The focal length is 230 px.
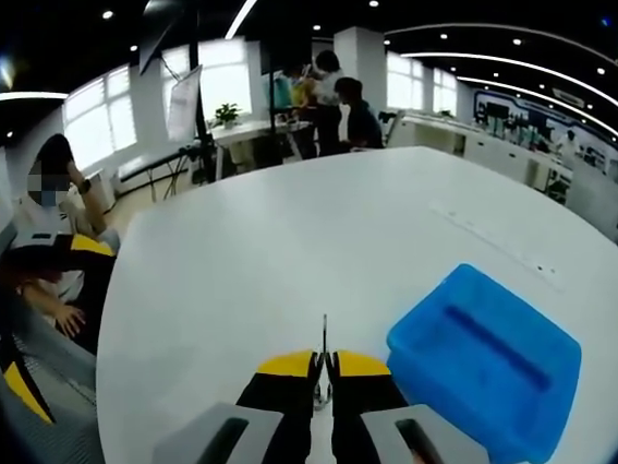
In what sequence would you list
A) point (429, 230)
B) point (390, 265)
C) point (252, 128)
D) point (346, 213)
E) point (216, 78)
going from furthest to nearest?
1. point (216, 78)
2. point (252, 128)
3. point (346, 213)
4. point (429, 230)
5. point (390, 265)

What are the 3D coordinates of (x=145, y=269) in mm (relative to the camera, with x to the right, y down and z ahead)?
(-254, 55, 289)

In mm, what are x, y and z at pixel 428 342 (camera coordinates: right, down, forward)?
(108, 100, 172)

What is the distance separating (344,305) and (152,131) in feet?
14.237

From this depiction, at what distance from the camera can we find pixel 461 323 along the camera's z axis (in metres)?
0.179

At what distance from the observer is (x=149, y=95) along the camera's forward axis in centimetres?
272.3

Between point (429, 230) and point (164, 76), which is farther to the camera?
point (164, 76)

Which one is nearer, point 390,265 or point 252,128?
point 390,265

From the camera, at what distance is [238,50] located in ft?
10.412

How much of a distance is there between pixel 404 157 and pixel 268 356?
75.3cm

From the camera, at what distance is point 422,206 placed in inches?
15.89

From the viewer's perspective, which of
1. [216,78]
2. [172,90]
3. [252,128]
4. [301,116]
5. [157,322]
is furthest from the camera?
[216,78]

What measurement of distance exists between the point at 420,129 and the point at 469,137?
79.2 centimetres

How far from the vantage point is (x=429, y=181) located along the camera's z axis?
1.709ft

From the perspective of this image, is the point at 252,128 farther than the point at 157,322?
Yes

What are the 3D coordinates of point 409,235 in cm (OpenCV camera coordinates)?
(15.0, 0.4, 32.3)

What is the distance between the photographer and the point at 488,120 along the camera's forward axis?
134.59 inches

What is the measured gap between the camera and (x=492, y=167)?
1.785m

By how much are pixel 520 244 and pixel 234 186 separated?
2.089 feet

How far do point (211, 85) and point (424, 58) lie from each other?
15.975 ft

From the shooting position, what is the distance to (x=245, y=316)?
219 millimetres

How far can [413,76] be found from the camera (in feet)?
13.595

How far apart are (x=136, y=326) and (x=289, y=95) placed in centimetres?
163.6
